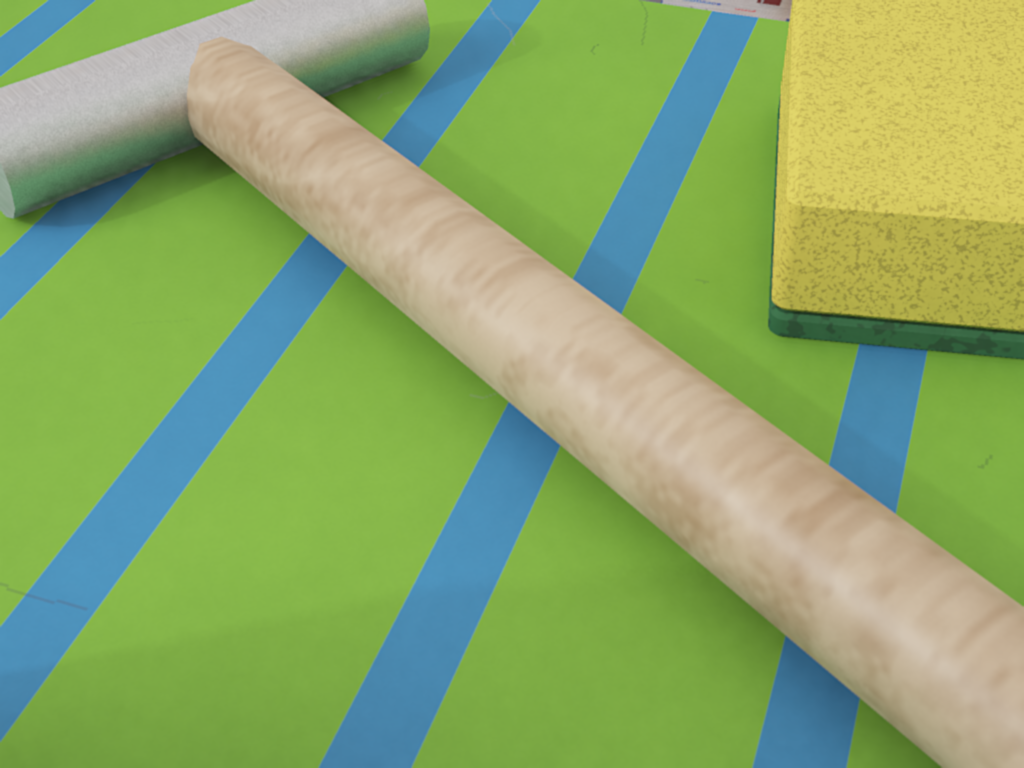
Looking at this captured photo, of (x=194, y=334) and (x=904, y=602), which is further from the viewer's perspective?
(x=194, y=334)

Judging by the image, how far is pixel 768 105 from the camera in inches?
13.11

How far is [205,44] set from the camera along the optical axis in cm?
30.8

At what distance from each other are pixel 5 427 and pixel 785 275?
0.149m

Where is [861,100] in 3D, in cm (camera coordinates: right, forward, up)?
(6.9, 26.9, 5.6)

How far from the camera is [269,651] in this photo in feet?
0.699

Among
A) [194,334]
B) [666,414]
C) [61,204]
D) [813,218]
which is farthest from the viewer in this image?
[61,204]

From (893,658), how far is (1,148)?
207 millimetres

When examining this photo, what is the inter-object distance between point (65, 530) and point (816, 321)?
0.472ft

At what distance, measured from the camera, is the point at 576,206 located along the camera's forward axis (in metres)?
0.302

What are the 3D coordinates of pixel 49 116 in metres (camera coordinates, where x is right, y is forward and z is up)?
(-0.099, 0.290, 0.057)

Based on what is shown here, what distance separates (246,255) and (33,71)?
105 mm

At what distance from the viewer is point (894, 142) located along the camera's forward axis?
0.257 metres

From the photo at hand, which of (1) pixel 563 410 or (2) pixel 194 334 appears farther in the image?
(2) pixel 194 334

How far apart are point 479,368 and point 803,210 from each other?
65 mm

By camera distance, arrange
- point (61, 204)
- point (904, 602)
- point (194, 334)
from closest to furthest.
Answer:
point (904, 602)
point (194, 334)
point (61, 204)

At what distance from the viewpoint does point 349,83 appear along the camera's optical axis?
33.5 centimetres

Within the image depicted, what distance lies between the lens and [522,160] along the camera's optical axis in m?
0.316

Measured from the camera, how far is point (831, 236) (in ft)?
0.817

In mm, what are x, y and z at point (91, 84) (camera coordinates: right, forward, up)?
(-92, 296, 65)

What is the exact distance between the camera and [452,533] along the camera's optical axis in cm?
23.1

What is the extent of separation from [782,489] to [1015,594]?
0.048 meters
